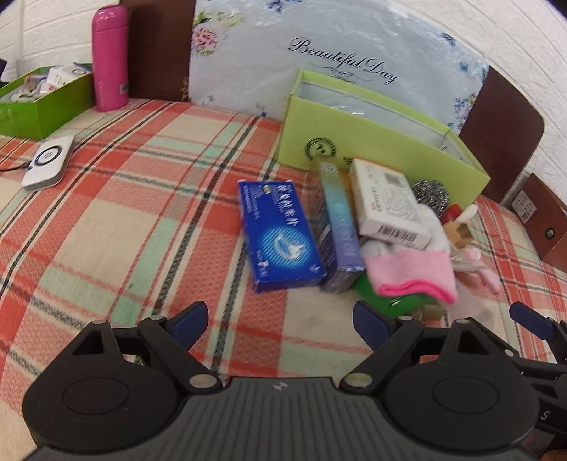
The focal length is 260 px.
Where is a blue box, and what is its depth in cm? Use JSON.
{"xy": [280, 234], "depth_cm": 21.3}
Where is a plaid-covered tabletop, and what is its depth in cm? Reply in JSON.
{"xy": [106, 220], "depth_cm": 20.2}
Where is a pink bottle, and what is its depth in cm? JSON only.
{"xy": [110, 57], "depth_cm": 27.8}
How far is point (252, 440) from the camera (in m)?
0.041
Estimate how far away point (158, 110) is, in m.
0.350
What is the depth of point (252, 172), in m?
0.282
